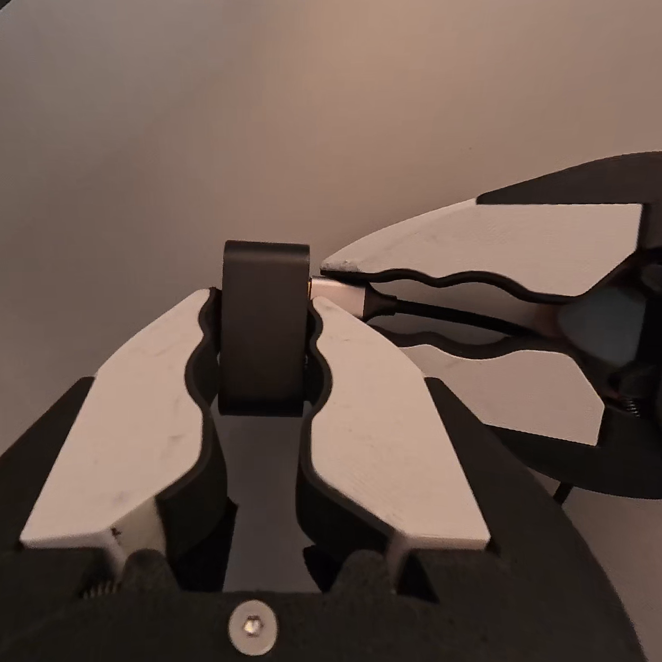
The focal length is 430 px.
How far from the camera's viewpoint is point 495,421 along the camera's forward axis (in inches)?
5.62

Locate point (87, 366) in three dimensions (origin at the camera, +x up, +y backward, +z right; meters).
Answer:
(-0.019, -0.209, -0.131)

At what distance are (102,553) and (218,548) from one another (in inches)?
7.08

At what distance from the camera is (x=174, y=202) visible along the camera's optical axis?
0.214 meters

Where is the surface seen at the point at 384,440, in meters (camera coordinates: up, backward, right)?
(-0.020, -0.081, 0.009)

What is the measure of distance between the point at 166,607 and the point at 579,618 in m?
0.052

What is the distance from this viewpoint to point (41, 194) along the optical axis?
0.205 m

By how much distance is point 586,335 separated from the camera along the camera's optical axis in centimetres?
16.1

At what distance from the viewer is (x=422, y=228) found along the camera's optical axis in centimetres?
14.5

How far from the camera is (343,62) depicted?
223 mm

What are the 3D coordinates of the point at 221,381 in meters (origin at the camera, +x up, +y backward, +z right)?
(-0.014, -0.115, -0.032)

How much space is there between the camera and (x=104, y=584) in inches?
2.30

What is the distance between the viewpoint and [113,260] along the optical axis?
0.690ft

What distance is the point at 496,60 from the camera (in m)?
0.232
